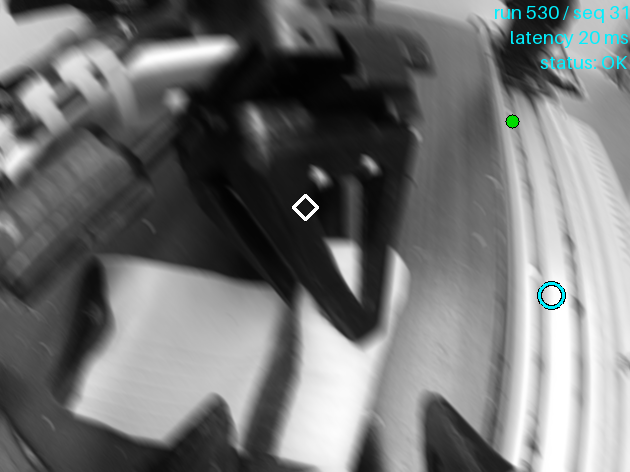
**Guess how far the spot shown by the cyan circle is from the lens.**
157 mm

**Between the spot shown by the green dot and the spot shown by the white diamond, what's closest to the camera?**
the spot shown by the white diamond

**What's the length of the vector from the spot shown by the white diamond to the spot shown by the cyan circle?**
155 mm

